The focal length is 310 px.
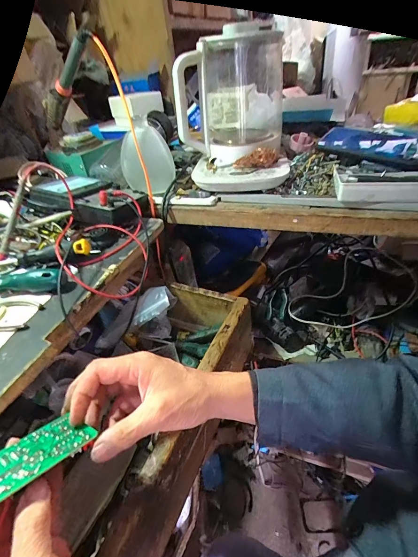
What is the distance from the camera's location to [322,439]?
31.0 cm

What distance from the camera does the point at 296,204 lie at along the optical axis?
0.479 meters

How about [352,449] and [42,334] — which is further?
[42,334]

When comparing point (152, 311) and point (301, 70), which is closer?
point (152, 311)

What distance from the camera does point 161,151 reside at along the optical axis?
0.529m

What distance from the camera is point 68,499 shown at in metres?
0.343

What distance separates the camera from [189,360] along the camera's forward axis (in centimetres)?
47.0

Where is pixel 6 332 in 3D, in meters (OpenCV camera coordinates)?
(-0.229, 0.061, 0.348)

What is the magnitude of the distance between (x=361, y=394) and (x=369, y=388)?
0.036ft

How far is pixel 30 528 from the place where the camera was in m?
0.206

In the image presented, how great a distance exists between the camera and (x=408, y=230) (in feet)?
1.374

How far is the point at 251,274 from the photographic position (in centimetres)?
90.0

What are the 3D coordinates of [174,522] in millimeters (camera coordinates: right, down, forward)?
(-41, 289, 363)

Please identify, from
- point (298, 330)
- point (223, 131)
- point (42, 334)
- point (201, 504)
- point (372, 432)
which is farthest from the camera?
point (201, 504)

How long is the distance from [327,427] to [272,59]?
0.547 meters

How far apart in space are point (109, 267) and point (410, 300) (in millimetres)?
650

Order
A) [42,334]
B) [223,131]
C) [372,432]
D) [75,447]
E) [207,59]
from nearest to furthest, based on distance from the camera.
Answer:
1. [75,447]
2. [372,432]
3. [42,334]
4. [207,59]
5. [223,131]

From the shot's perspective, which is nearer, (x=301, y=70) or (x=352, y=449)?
(x=352, y=449)

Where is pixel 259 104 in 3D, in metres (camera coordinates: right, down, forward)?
(0.099, -0.340, 0.597)

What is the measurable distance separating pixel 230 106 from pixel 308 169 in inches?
8.79

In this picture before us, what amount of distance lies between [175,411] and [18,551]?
133 mm

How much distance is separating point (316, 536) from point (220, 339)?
0.766m

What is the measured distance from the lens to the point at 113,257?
447 mm
